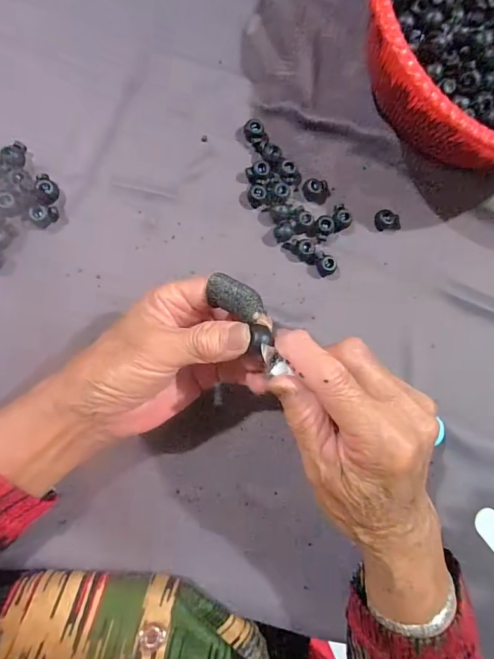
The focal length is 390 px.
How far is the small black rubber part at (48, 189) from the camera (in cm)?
28.2
